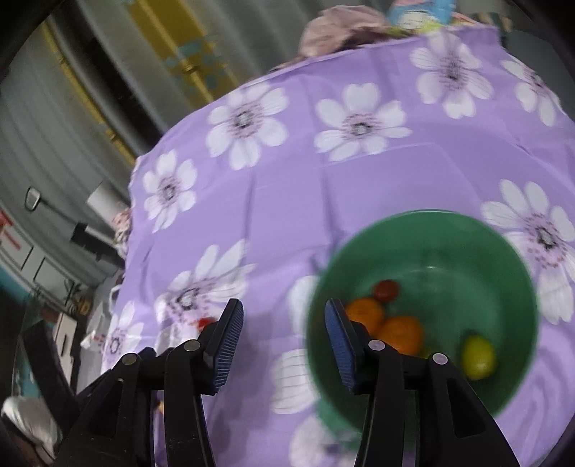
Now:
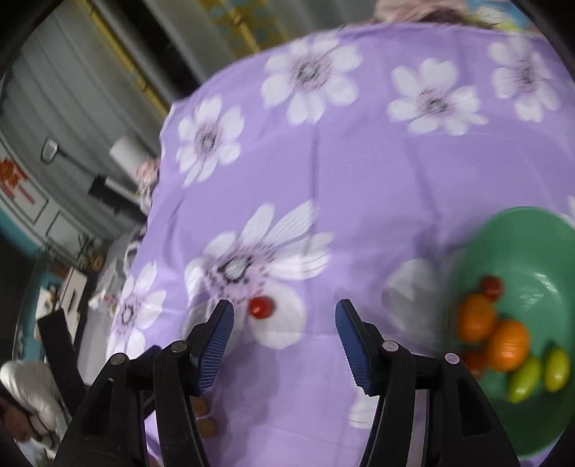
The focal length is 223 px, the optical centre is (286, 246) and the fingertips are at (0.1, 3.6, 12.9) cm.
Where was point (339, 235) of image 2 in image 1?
[260, 263]
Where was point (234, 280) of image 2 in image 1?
[187, 307]
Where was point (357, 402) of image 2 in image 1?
[275, 392]
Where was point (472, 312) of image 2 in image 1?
[354, 313]
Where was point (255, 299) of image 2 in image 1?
[202, 320]
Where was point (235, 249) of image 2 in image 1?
[190, 283]
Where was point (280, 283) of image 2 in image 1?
[218, 306]
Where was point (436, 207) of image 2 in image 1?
[341, 227]
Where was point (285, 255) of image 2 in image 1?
[219, 285]
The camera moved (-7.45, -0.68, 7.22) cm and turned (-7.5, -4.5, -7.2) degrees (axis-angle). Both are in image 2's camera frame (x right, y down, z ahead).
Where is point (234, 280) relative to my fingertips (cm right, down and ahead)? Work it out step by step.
Match in image 1: (187, 307)
Lens distortion: too large to triangulate
Estimated depth ≈ 26.6 cm
Right of the camera ≈ -6.4 cm
Down from the camera ≈ 4.2 cm
Offset = (right, down, depth) - fingertips = (-6.4, 4.2, 26.6) - (0.1, 3.6, 12.9) = (-6.5, 0.6, 13.7) cm
Between the fingers? no
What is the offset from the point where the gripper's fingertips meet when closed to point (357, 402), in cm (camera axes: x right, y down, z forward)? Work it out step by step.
Match in image 1: (275, 392)
Lens distortion: too large to triangulate
Estimated depth ≈ 15.1 cm
Right of the camera ≈ 6.1 cm
Down from the camera ≈ 13.5 cm
Offset = (right, down, depth) - fingertips = (6.1, 13.5, 15.1) - (0.1, 3.6, 12.9) = (6.0, 9.9, 2.2) cm
Between the fingers? no
